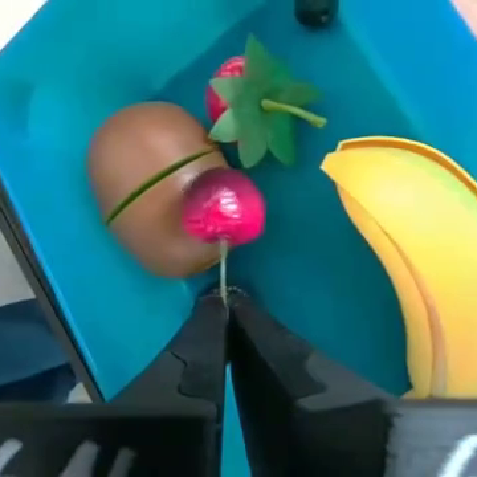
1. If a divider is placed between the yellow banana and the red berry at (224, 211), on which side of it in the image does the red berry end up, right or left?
left
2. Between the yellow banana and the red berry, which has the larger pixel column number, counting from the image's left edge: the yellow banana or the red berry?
the yellow banana
